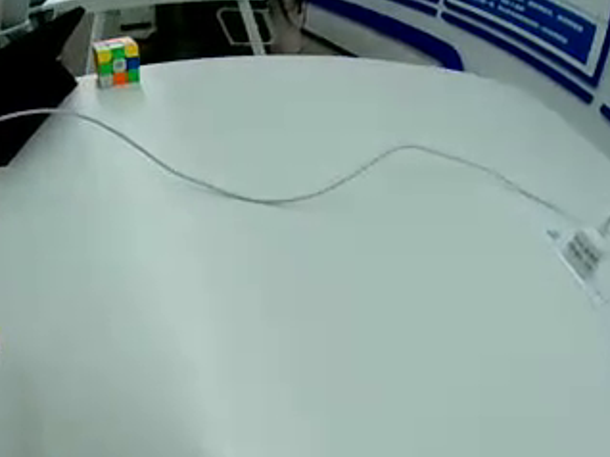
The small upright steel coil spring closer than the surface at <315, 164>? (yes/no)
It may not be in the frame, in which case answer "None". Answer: None
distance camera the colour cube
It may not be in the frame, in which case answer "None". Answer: ~0.465m
